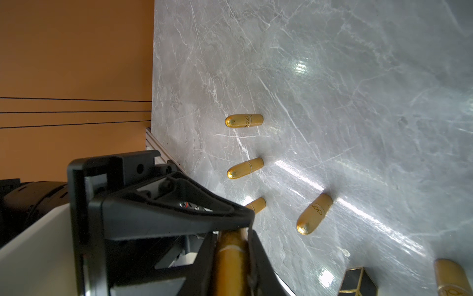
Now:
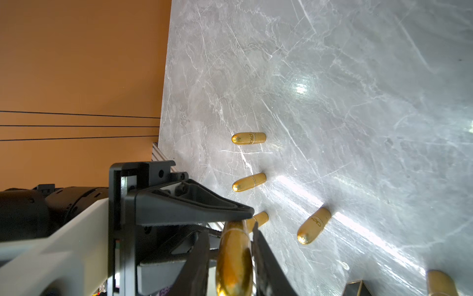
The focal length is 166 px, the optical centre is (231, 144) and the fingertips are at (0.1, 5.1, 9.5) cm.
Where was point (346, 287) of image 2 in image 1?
[347, 273]
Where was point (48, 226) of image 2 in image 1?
[2, 233]
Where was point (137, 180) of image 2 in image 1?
[108, 180]
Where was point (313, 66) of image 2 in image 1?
[318, 34]
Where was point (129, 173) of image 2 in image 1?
[97, 171]
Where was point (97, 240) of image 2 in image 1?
[60, 255]
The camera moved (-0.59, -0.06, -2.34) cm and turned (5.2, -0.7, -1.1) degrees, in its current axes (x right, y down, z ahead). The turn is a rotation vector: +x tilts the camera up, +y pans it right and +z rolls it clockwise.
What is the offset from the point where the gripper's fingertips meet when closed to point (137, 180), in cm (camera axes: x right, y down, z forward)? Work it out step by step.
In image 1: (108, 180)
Lens distortion: small
Without the rotation = (108, 180) rotated by (-5.2, 0.7, 1.1) degrees = (107, 193)
Disparity in x = 107 - 137 = -30 px
Pixels from centre = 107 - 231 = -124 px
Depth = (focal length · move right - pixels from centre · move ahead) / disparity = (166 · (-0.59) - (-124) · (-2.34)) / (-30) = (-97.94 - 290.16) / (-30) = -388.1 / (-30) = 12.9 cm
Right of the camera ≈ -7.3 cm
Down from the camera ≈ 2.6 cm
From the fingertips = (right, down, depth) - fingertips = (-7.3, 2.6, 12.9) - (0.1, 5.1, 9.5) = (-7.4, -2.5, 3.4) cm
Would the fingertips close on that exact spot? no
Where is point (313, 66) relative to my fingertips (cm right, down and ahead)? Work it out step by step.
In image 1: (318, 34)
Lens distortion: small, but non-square pixels can throw off triangulation
Depth ≈ 23.0 cm
Right of the camera ≈ 11.4 cm
Down from the camera ≈ -10.1 cm
From the fingertips = (right, down, depth) - fingertips = (11.4, -10.1, 23.0) - (0.1, 5.1, 9.5) = (11.3, -15.2, 13.5) cm
Would the fingertips close on that exact spot? no
